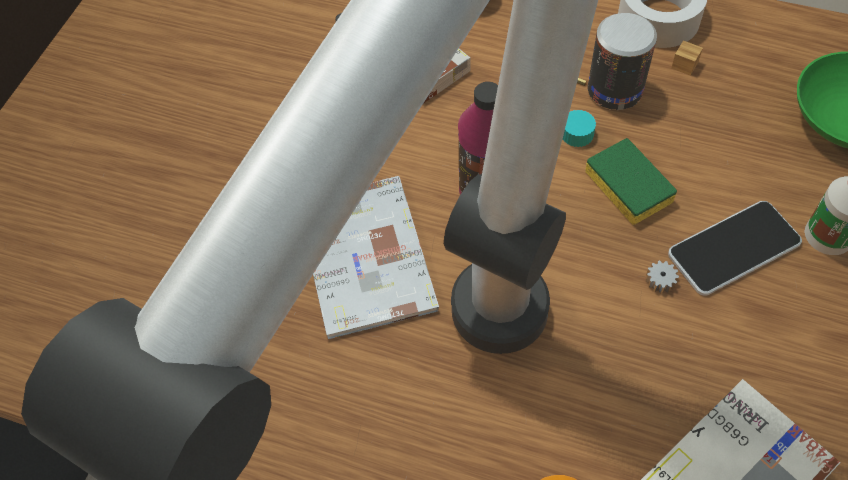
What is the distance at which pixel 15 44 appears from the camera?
1.225 meters

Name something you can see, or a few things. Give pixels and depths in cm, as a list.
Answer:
- phone (734, 247): 105.7 cm
- gear (661, 277): 103.2 cm

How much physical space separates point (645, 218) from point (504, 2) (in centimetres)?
41.1

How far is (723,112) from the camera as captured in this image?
46.26 inches

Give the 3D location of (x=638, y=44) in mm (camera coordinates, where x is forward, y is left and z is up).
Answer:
(1097, -264, 241)

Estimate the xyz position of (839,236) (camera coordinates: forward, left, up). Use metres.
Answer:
(1.022, -0.477, 0.004)

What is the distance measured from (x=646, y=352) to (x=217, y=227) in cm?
66.2

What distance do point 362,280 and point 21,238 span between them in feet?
1.442

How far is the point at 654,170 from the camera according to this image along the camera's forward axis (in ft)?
3.605

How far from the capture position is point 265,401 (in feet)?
1.565

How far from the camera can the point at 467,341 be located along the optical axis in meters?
1.011

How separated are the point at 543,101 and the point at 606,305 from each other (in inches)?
14.71

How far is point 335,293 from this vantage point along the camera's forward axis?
1.043 meters

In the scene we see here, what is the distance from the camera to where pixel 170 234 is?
1110 mm

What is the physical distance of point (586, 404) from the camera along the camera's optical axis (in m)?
0.971

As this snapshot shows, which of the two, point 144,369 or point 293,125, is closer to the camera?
point 144,369

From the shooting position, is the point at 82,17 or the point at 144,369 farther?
the point at 82,17

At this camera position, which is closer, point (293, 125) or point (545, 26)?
point (293, 125)
